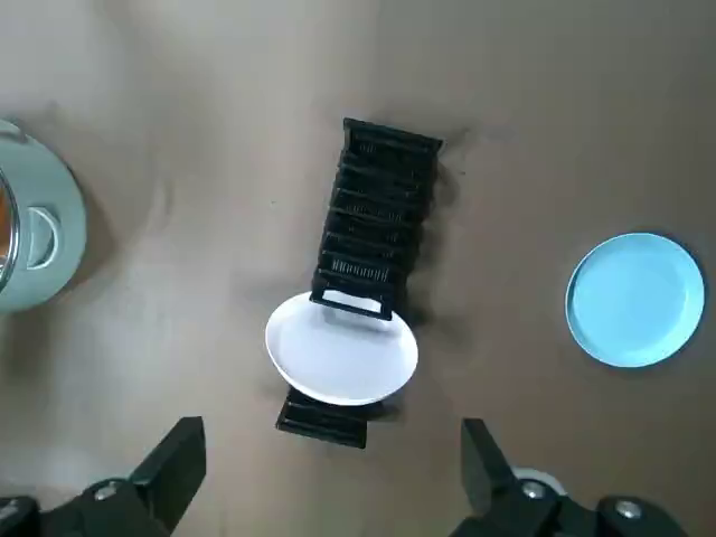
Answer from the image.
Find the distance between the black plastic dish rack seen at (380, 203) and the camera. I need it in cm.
55.9 cm
